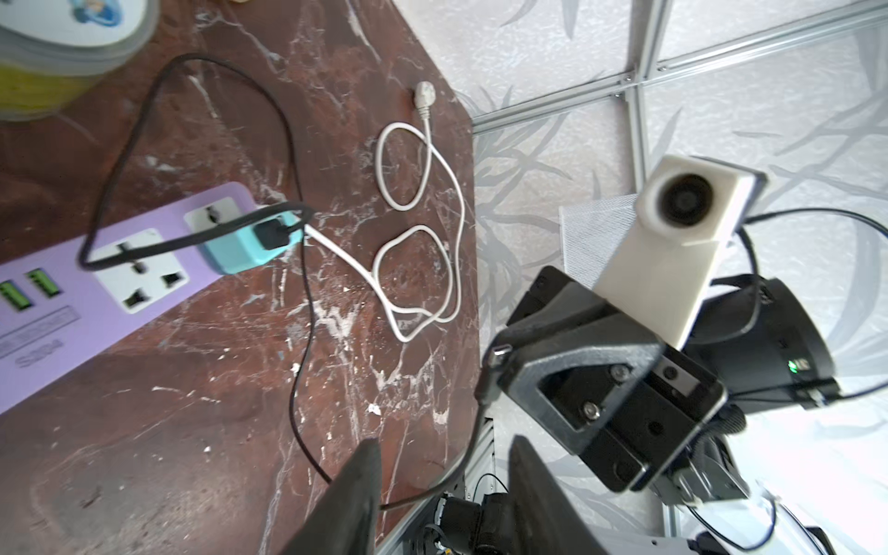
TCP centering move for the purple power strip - left 0.17 m; up 0.00 m
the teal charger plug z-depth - 0.18 m
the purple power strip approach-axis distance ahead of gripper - 0.06 m
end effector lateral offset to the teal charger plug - left 0.11 m
